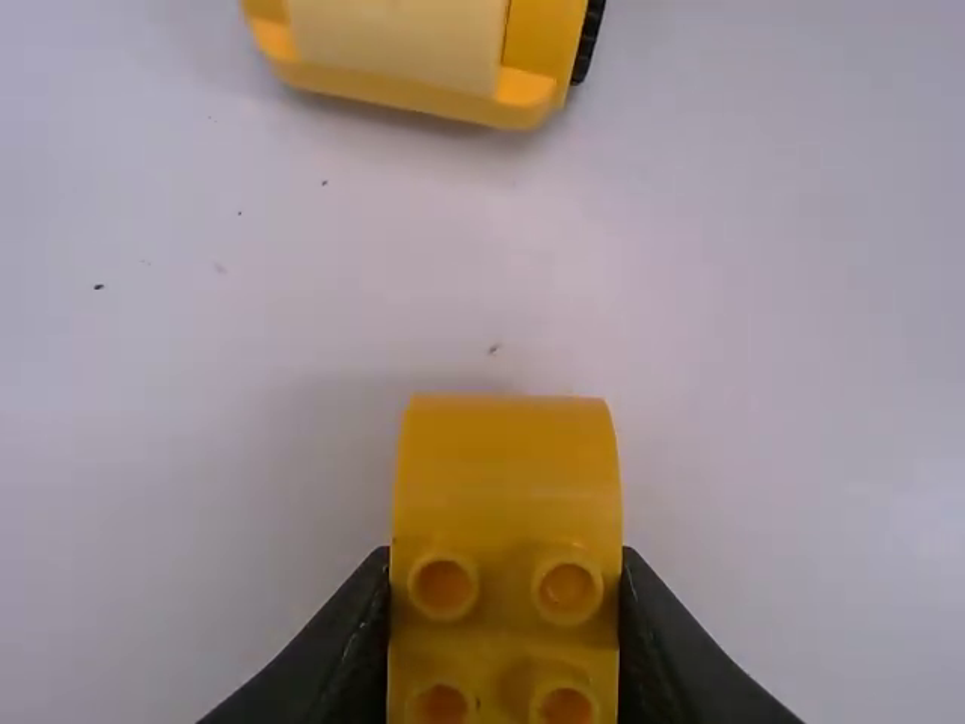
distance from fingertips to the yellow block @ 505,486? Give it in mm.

22

